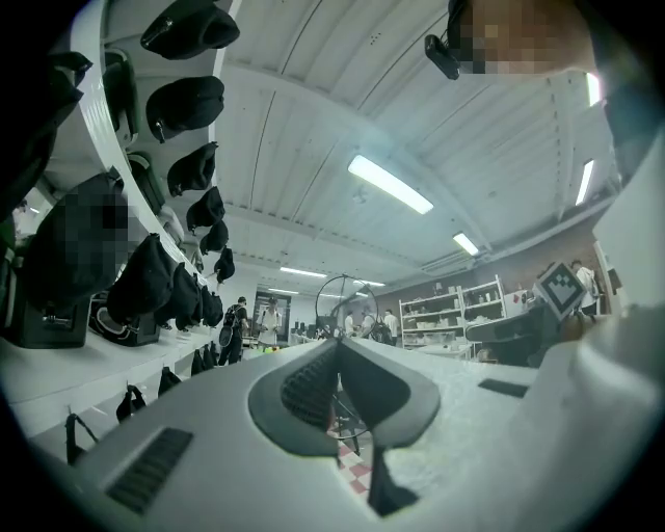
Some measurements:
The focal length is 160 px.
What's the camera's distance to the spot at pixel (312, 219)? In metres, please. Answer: Depth: 2.569m.
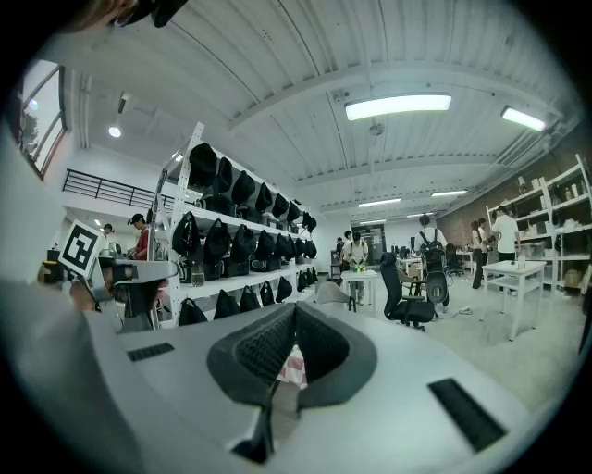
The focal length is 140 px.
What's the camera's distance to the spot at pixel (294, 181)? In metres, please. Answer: Depth: 3.135m.
